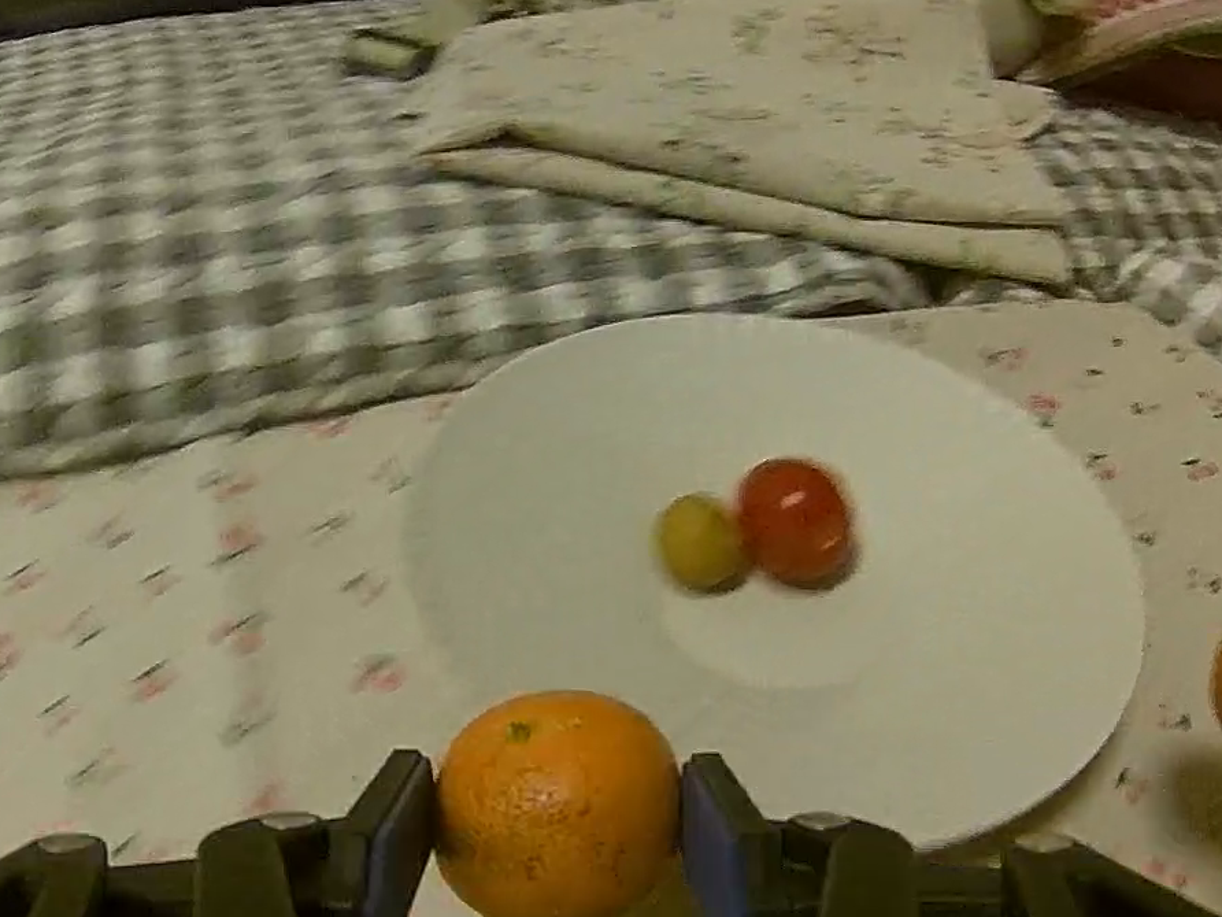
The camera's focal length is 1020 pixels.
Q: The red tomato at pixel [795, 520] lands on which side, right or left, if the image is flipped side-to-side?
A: left
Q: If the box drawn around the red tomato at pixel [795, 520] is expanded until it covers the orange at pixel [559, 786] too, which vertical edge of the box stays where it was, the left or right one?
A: right
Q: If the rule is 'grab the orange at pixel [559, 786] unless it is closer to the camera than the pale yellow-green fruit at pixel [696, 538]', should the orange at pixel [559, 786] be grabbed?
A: no
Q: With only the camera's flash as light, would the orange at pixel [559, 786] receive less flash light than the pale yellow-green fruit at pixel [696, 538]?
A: no
